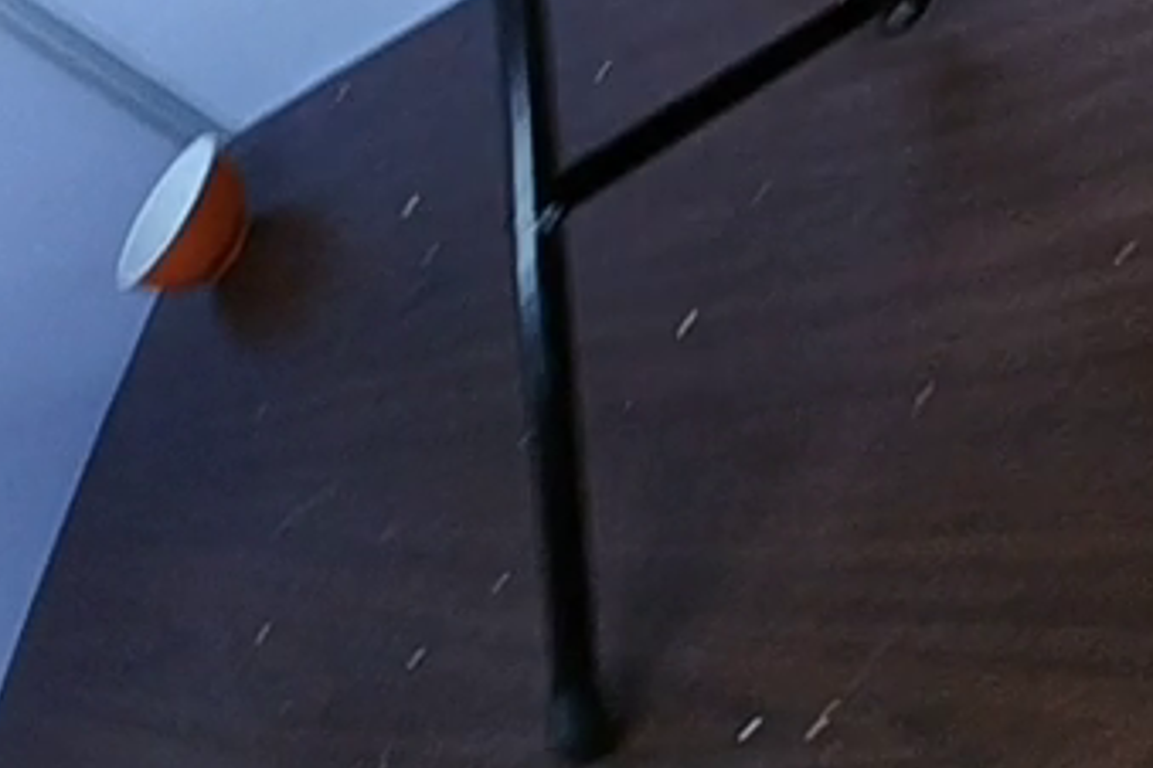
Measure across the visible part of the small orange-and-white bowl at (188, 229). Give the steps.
Actual span: about 9.8 cm
Edges: (160, 289), (226, 159)
Apparent span = sqrt((226 - 160)^2 + (289 - 159)^2) = 146 px
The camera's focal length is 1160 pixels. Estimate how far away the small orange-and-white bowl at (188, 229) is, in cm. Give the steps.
Distance from the camera = focal length * actual span / apparent span = 1160 * 9.8 / 146 = 77.9 cm
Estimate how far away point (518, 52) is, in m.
0.286
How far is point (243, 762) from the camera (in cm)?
47.1
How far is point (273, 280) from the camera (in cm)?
70.9
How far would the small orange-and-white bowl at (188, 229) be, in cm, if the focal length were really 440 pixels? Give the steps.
Distance from the camera = focal length * actual span / apparent span = 440 * 9.8 / 146 = 29.5 cm
